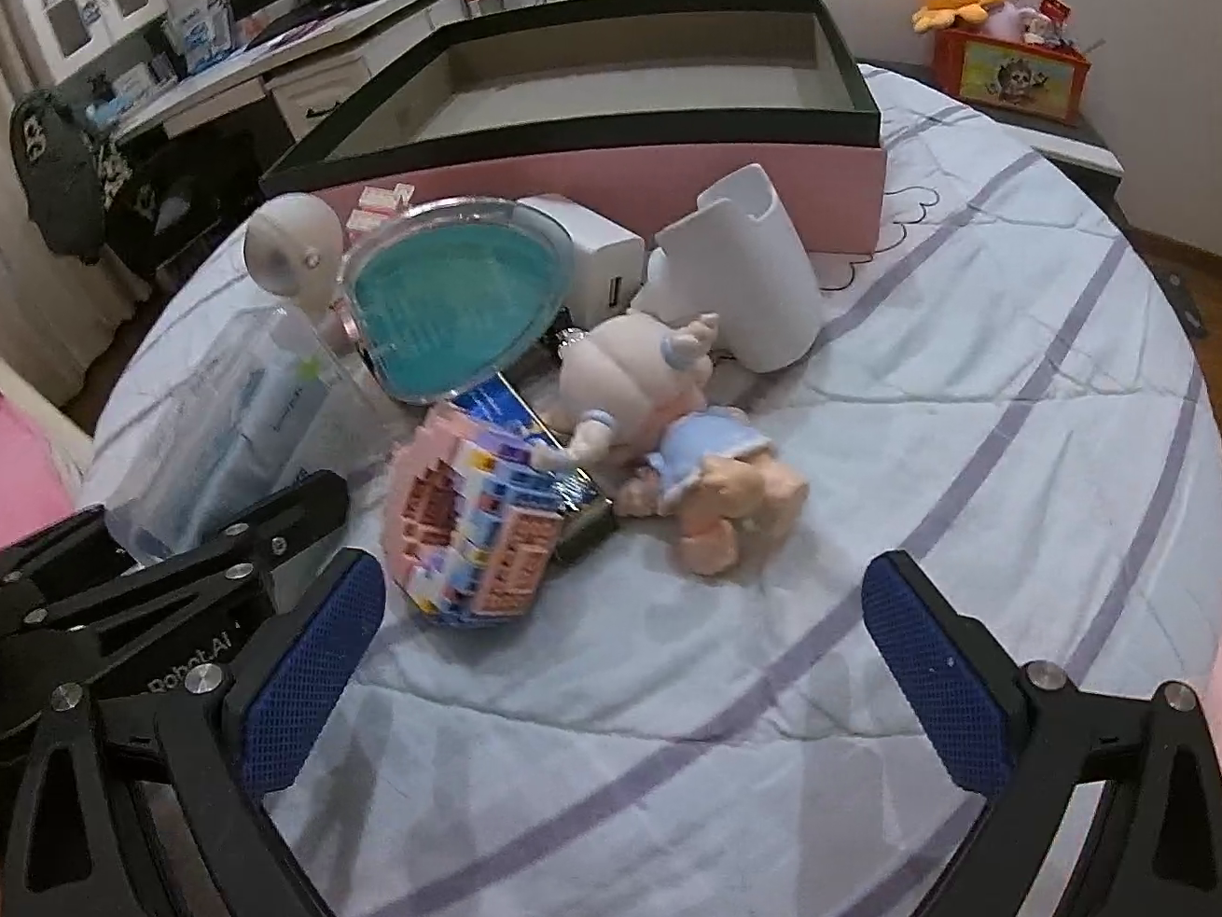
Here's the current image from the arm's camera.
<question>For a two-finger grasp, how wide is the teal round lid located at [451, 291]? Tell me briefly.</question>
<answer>To grasp the teal round lid located at [451, 291], the gripper must open about 77 mm.</answer>
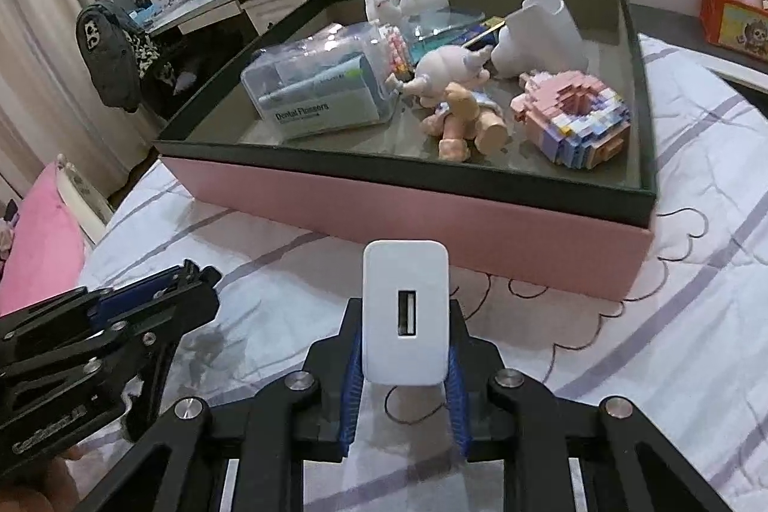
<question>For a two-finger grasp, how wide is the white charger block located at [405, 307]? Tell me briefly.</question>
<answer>To grasp the white charger block located at [405, 307], the gripper must open about 23 mm.</answer>
